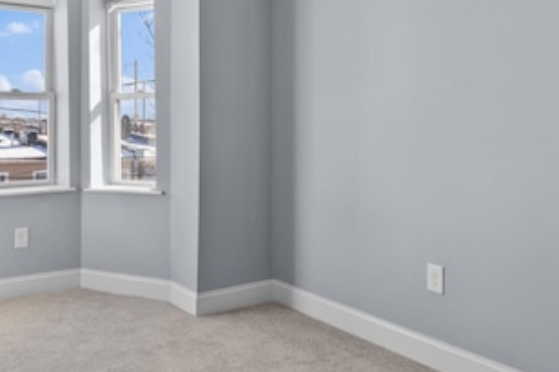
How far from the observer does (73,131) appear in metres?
3.82

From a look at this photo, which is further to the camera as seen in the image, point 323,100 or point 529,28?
point 323,100

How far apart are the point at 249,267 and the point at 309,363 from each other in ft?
3.21

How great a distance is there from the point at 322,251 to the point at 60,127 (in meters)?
1.99

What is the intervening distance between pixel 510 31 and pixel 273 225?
1932 mm

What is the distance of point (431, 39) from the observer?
111 inches

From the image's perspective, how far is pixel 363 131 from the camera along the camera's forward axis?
3.20 m

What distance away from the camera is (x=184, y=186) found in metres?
3.60

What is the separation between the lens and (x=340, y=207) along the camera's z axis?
11.1 feet

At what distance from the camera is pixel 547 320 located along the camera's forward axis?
2500mm

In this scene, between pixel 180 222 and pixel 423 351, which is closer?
pixel 423 351

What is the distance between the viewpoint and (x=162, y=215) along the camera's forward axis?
12.3 feet

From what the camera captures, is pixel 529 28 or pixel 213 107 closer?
pixel 529 28

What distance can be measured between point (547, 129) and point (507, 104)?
200mm

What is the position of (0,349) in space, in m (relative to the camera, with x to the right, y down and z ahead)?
(-1.45, 0.84, 2.86)

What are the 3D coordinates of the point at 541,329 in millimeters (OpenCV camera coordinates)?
(1040, 564, 2520)

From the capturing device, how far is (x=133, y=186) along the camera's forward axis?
12.9 ft

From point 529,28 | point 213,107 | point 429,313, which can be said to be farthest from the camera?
point 213,107

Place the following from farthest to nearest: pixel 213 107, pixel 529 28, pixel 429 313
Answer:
pixel 213 107 > pixel 429 313 > pixel 529 28

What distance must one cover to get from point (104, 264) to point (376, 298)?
1.88m

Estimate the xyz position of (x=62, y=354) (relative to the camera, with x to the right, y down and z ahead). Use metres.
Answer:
(-1.11, 0.85, 2.83)

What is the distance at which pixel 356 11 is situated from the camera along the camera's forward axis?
3.17 m

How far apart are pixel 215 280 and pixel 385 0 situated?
1.94 metres
